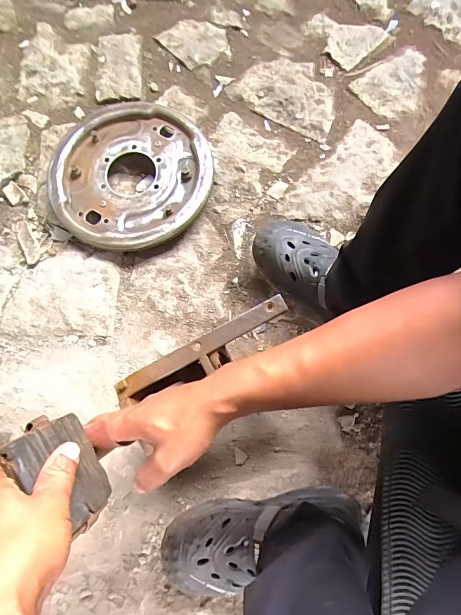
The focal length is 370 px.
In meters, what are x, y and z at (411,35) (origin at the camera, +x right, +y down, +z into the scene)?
(0.376, -0.566, 0.767)

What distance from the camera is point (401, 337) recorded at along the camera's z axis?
0.27 meters

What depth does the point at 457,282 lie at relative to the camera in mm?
269

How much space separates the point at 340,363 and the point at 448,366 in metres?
0.08

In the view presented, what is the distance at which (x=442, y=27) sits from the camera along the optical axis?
774 mm

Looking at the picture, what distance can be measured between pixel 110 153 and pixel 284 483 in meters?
0.65

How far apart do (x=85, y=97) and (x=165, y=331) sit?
0.52m

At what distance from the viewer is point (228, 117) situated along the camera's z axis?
742mm

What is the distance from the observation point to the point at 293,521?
0.43m

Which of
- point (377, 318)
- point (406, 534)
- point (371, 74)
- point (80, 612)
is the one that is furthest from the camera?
point (371, 74)

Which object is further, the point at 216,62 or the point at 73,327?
the point at 216,62

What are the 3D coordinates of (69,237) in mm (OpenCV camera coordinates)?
(-298, -130, 683)

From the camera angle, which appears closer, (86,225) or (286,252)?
(286,252)

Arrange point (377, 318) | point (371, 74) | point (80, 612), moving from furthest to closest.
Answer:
point (371, 74) → point (80, 612) → point (377, 318)

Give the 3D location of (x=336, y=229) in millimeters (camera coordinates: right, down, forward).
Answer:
(192, -142, 668)

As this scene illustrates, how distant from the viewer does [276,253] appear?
1.917 feet

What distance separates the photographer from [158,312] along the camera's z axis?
0.65m

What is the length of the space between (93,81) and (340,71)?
0.51 metres

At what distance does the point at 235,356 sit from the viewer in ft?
2.03

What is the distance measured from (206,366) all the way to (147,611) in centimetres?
36.6

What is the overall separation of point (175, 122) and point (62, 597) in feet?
2.64

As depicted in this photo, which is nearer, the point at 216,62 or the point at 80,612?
the point at 80,612

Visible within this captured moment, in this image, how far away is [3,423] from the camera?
1.974 ft
